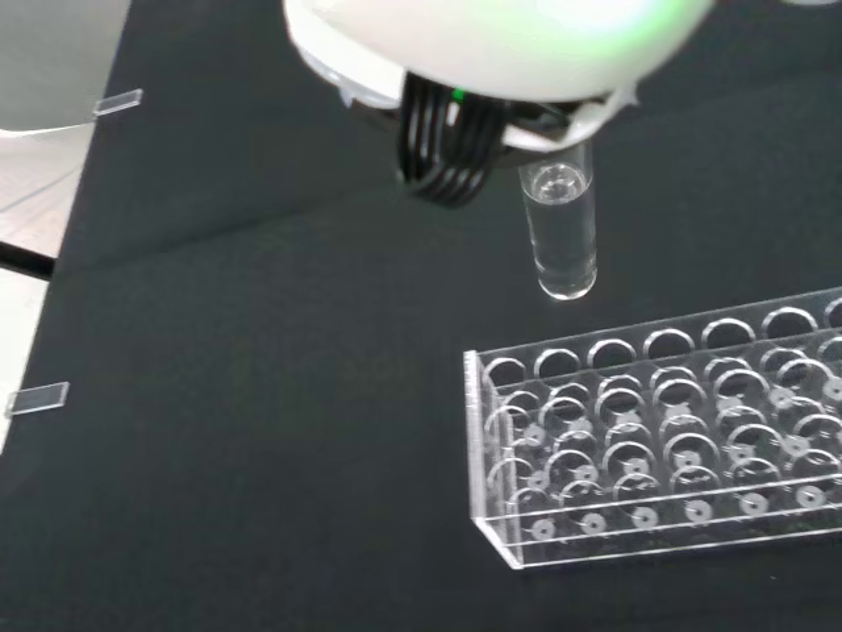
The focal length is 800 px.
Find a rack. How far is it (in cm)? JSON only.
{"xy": [665, 439], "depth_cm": 39.2}
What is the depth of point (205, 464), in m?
0.473
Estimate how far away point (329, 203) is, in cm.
55.6
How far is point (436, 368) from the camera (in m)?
0.458
